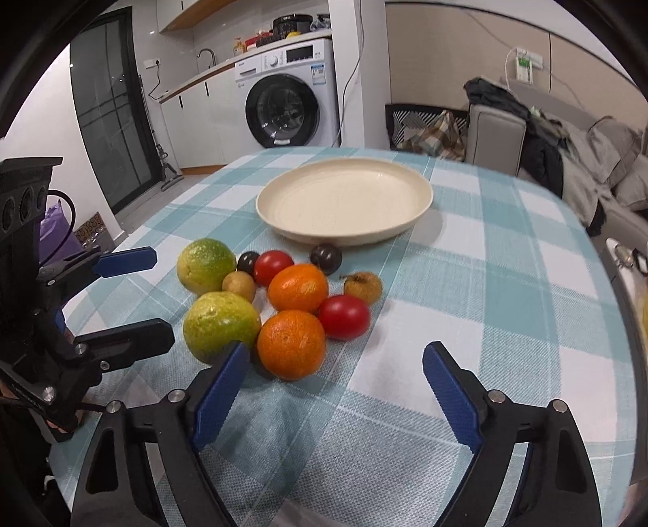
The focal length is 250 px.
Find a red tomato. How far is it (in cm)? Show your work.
Pixel: (345, 317)
Edges: (335, 295), (355, 337)
Apparent size = √((355 − 335)² + (337 − 295)²) = 47 px
True size ≈ 2.8 cm
Depth = focal length × true size ÷ apparent size = 250 × 2.8 ÷ 47 = 14.9 cm
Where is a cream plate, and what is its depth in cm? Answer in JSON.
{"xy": [343, 202], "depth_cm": 27.9}
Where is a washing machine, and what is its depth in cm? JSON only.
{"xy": [286, 72], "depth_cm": 87.7}
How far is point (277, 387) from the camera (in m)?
0.139
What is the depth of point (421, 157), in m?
0.394
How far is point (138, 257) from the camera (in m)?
0.153
